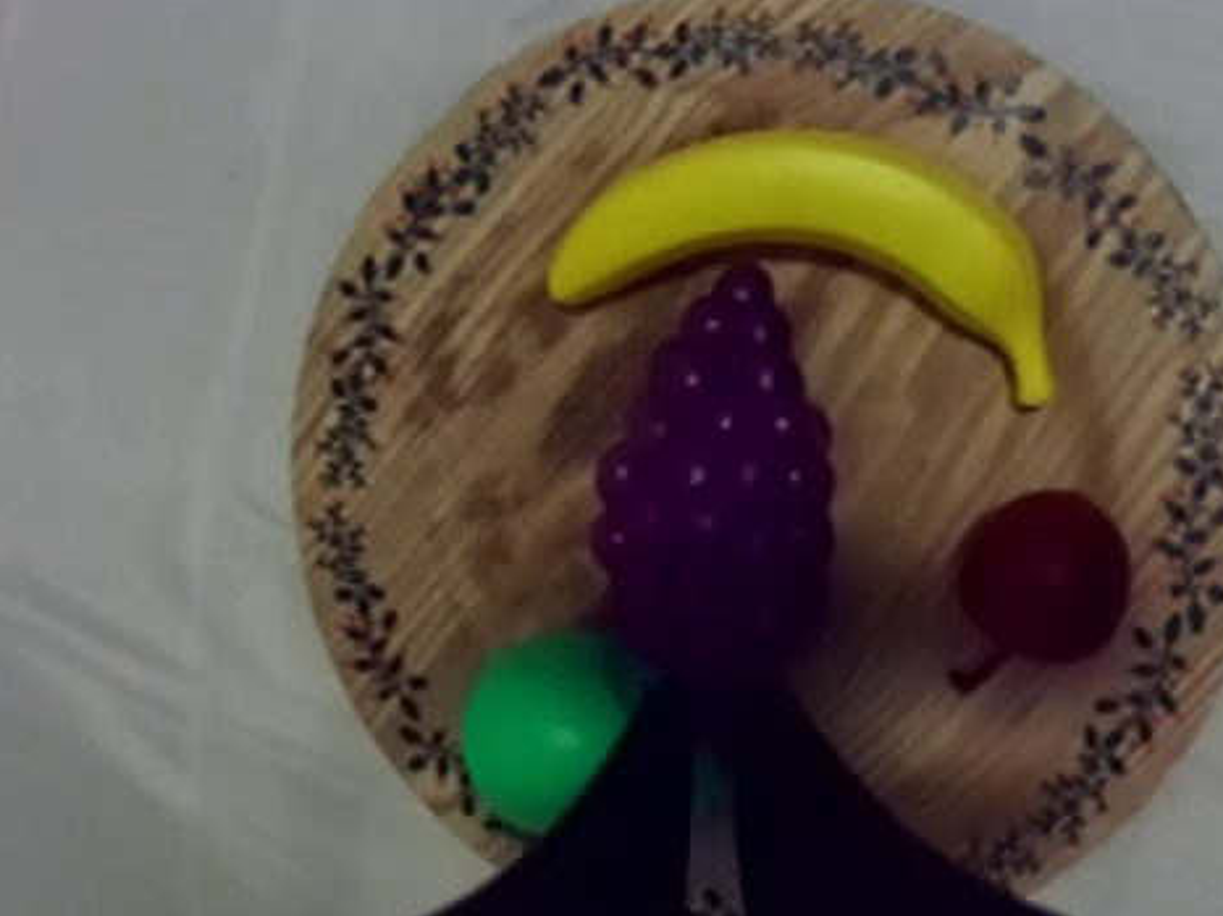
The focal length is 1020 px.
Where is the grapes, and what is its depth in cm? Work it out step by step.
Position in the image: (717, 489)
Edge pixels: (597, 476), (833, 476)
Apparent size = 833 - 597 = 236 px
Physical size ≈ 6.6 cm
Depth = focal length * physical size / apparent size = 1020 * 6.6 / 236 = 28.5 cm
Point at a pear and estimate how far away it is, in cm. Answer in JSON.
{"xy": [552, 728], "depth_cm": 27.7}
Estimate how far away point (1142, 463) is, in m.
0.29
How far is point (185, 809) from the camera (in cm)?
39.1
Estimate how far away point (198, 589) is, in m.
0.38
